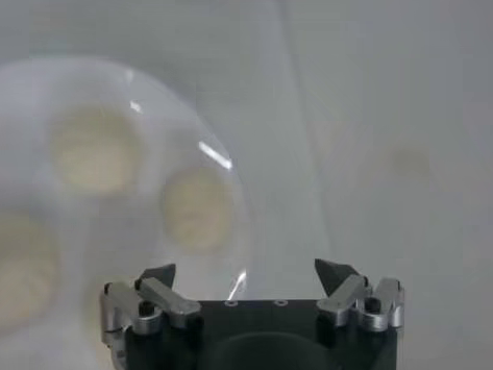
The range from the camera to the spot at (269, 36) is 53.8 cm.
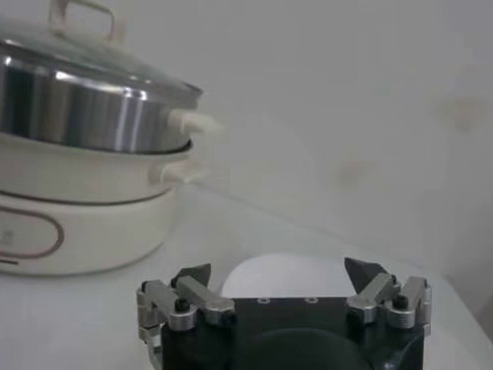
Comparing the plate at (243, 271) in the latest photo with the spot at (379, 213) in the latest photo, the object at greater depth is the spot at (379, 213) in the latest photo.
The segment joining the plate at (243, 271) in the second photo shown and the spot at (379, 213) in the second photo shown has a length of 37.6 cm.
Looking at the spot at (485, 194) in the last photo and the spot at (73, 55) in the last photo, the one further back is the spot at (485, 194) in the last photo.
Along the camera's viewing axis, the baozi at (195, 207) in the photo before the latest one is 37.6 cm out.
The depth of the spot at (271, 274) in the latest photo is 46.3 cm.
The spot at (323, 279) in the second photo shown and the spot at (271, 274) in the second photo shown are 9.0 cm apart.
